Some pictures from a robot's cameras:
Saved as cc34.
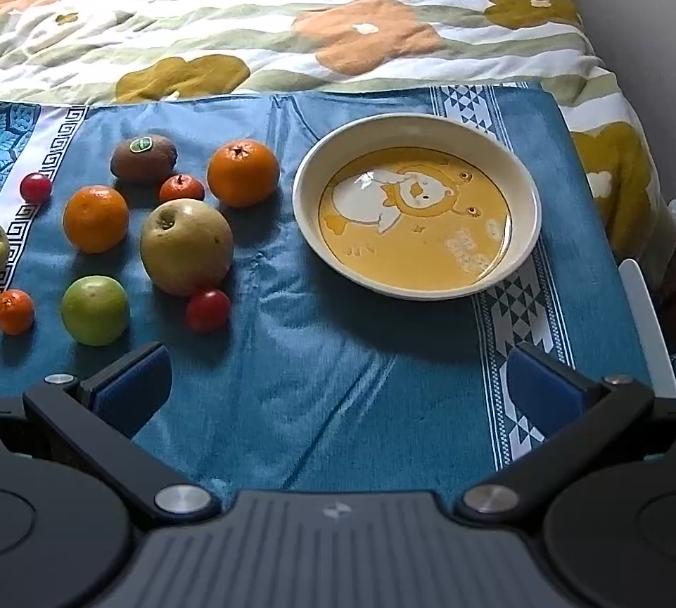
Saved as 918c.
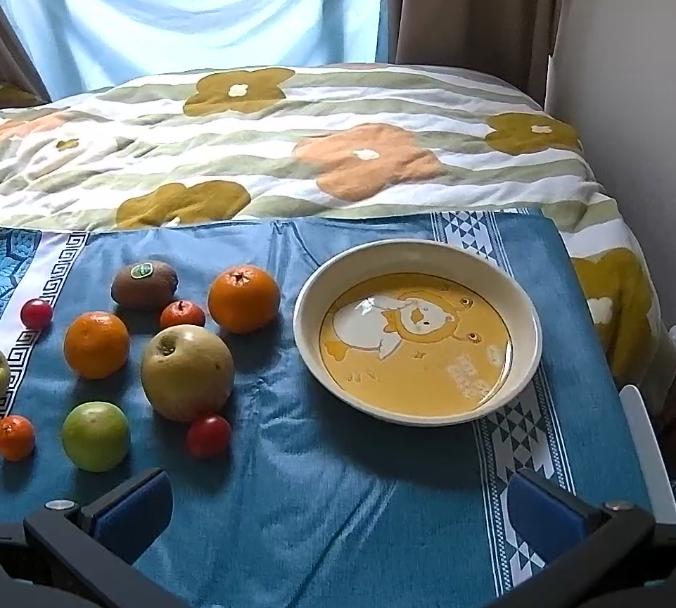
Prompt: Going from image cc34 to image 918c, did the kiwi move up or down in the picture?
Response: down

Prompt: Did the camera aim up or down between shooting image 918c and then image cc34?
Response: down

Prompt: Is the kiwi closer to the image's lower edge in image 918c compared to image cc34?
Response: yes

